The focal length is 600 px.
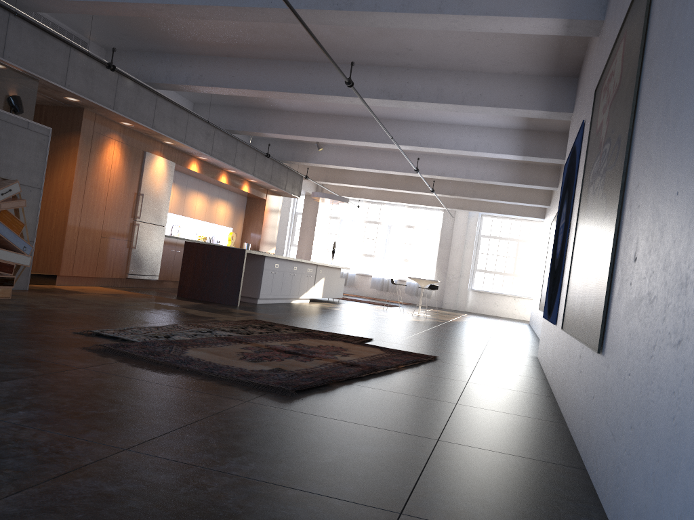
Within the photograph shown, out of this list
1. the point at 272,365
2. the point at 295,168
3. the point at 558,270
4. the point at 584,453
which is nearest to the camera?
the point at 584,453

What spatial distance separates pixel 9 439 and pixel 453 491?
172 centimetres

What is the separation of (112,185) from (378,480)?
8.96 m

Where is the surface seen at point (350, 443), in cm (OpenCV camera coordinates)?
(-11, 82, 286)

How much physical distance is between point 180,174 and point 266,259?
3.25 m

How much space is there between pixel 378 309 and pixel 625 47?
12195 mm

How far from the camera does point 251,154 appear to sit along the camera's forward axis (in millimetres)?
13581

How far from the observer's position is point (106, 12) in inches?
280

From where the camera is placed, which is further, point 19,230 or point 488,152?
point 488,152

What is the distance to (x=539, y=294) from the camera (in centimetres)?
1543

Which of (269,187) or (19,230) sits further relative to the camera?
(269,187)

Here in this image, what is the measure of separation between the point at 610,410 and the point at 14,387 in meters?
2.86

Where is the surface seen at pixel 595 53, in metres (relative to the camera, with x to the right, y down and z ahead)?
(2.25, -2.22, 6.06)

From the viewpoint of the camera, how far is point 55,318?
5609 millimetres

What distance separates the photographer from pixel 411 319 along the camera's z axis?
1303 centimetres

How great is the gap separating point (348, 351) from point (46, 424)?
374 cm

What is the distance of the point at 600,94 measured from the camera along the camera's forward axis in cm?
479

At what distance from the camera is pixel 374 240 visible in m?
23.8

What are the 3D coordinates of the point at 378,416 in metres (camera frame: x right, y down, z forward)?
(0.04, 0.84, 3.52)

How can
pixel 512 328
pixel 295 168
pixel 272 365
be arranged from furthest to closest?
pixel 295 168 > pixel 512 328 > pixel 272 365

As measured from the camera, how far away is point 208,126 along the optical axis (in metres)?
11.6

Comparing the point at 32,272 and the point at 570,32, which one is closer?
the point at 570,32

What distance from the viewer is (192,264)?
403 inches
